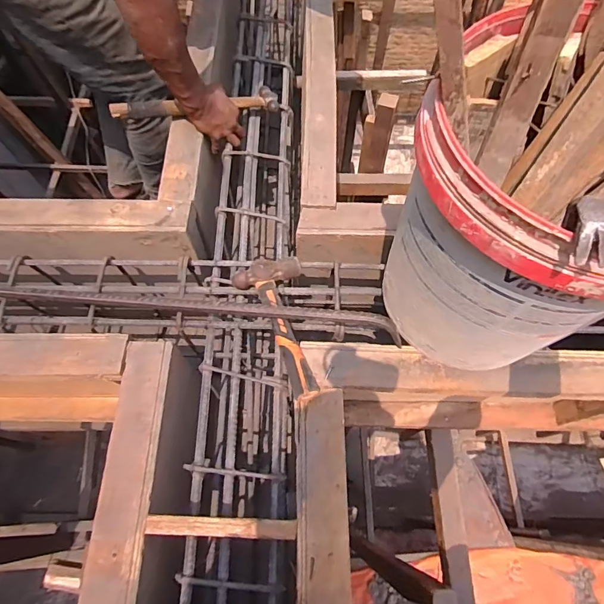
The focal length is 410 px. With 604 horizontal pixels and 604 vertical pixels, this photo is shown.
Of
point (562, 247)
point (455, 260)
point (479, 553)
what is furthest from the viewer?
point (479, 553)

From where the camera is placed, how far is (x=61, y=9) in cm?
68.8

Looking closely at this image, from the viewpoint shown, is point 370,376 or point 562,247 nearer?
point 562,247

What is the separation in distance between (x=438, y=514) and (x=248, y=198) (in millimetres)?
802

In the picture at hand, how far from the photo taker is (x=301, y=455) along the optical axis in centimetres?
59.1

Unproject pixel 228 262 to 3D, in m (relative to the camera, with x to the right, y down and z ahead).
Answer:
(-0.134, -0.071, 0.758)

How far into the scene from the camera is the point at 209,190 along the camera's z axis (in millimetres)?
898

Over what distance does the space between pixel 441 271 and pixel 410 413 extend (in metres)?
0.605

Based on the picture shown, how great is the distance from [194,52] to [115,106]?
0.842ft

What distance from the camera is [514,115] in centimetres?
38.3

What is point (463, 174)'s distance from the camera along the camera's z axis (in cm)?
35.0

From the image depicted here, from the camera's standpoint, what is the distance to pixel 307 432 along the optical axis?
1.974 feet

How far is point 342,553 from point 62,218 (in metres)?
0.723

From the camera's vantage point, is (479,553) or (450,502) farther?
(479,553)

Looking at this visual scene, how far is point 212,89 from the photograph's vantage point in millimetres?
826

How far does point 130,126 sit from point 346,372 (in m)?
0.778

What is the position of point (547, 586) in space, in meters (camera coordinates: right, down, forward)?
(0.995, 1.152, 1.681)

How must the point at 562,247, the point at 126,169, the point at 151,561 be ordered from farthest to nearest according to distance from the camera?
the point at 126,169
the point at 151,561
the point at 562,247

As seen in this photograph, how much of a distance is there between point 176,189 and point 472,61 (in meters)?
0.557

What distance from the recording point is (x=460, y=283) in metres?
0.444

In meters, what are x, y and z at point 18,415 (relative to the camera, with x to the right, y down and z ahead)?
(-0.688, 0.276, 1.008)

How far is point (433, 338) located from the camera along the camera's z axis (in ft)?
1.936

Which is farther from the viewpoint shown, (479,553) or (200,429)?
(479,553)
